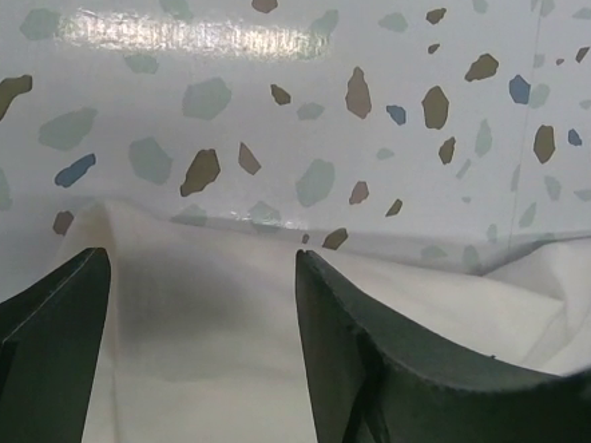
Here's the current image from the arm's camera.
Under 4cm from my fingertips to the white cloth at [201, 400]?
No
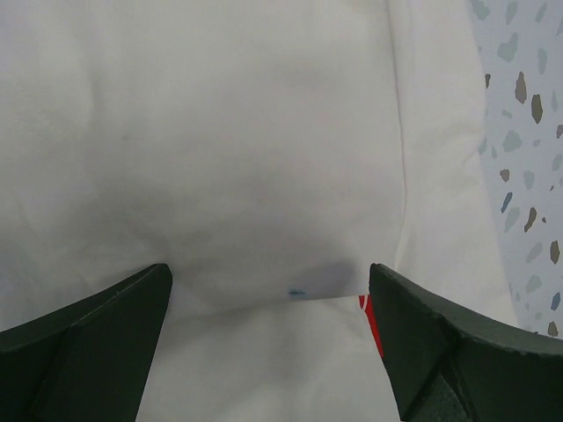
Under 10cm from my fingertips to the white cloth at [266, 147]?
Yes
